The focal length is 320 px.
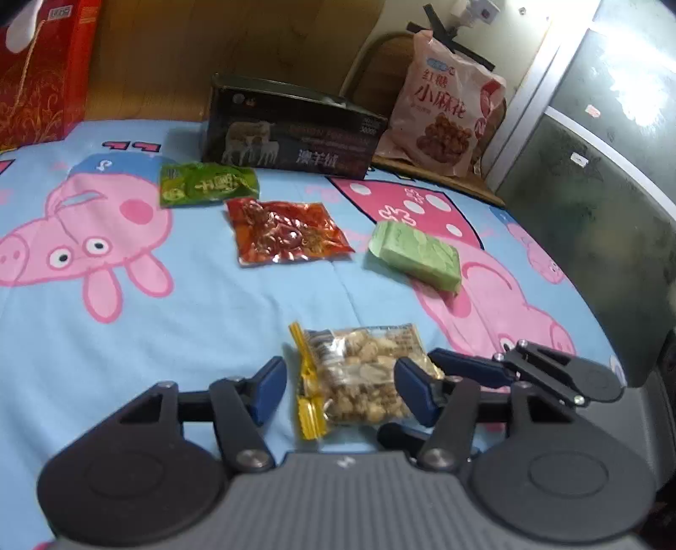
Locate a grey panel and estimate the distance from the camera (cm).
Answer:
(599, 211), 44.7 cm

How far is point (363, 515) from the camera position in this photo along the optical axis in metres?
0.04

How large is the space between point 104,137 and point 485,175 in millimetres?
753

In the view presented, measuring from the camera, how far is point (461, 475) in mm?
55

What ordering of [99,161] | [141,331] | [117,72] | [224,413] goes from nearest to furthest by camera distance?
[224,413], [141,331], [99,161], [117,72]

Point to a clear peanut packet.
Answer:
[359,376]

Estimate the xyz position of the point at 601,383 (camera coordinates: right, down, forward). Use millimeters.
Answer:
(164, 59, 144)

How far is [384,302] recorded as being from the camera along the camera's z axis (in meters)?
0.23

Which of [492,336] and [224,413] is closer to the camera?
[224,413]

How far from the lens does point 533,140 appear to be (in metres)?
0.55

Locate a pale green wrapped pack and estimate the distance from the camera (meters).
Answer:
(416, 254), 0.251 meters

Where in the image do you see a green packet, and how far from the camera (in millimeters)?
(207, 184), 235 millimeters

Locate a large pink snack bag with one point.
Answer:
(444, 118)

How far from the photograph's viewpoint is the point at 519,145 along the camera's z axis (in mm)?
578

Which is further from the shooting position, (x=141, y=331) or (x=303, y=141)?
(x=303, y=141)

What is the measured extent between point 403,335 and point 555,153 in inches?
24.37

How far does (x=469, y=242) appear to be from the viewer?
1.171 ft

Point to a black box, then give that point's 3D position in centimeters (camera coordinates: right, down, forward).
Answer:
(291, 136), at (-5.6, -16.0, 29.7)

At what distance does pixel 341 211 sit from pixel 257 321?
161 millimetres

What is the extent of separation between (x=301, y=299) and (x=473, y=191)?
443mm

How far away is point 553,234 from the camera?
0.55 meters

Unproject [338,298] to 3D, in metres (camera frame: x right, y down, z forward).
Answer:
(-0.005, 0.005, 0.212)

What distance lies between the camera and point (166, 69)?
315 mm
